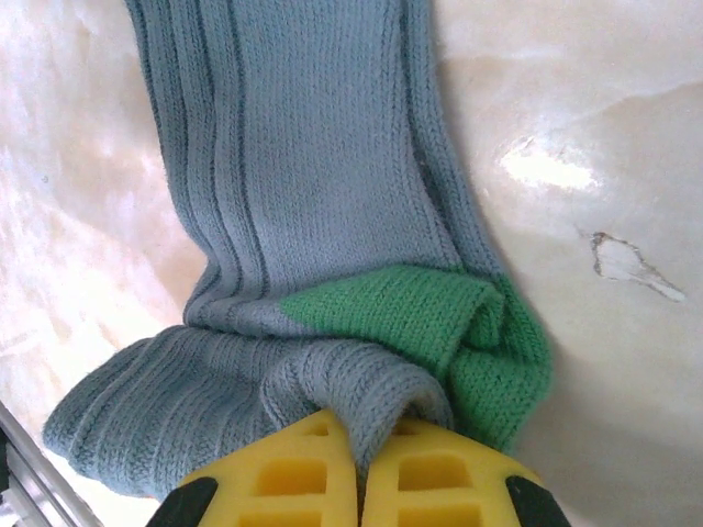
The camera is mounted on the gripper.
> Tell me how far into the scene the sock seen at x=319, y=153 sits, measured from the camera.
9.6 cm
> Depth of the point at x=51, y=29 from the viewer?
17.3 cm
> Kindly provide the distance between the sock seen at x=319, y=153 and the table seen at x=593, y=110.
5.4 cm
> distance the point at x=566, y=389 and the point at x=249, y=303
7.3 cm
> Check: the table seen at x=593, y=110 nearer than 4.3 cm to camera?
No
